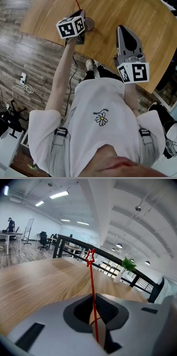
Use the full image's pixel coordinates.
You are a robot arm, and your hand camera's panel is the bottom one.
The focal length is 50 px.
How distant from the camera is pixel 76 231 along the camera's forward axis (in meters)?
4.53

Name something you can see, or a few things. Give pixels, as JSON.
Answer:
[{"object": "whiteboard", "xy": [29, 229]}]

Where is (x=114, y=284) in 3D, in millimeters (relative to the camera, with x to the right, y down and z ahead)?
(253, 175, 466)

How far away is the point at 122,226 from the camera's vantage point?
2.77 meters

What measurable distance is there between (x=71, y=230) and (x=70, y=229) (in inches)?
3.60

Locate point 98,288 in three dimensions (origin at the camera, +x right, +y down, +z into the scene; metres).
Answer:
(0.065, 0.145, 0.330)

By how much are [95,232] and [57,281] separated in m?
5.19

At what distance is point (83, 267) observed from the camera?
56.6 centimetres

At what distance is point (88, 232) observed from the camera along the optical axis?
4335 mm

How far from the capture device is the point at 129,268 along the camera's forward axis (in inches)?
14.59

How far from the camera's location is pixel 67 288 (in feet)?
0.77

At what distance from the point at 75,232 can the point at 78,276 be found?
18.436 feet

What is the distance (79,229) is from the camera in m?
4.40

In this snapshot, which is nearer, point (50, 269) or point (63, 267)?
point (50, 269)

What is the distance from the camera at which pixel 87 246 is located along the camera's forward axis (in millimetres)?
681

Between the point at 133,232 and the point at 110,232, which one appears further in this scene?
the point at 110,232

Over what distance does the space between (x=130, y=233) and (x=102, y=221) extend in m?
2.74

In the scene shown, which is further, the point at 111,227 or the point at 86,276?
the point at 111,227
